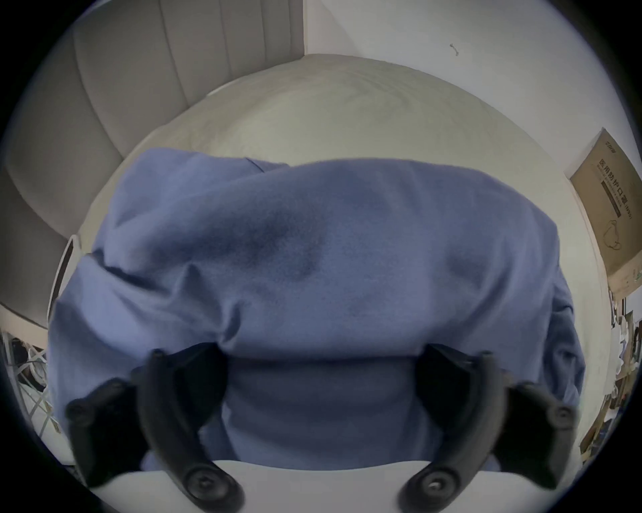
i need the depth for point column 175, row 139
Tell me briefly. I'd estimate 0.171 metres.
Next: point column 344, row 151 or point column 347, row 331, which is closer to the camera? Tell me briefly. Point column 347, row 331 is nearer the lens.
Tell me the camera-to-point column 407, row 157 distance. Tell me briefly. 0.139 metres or so.
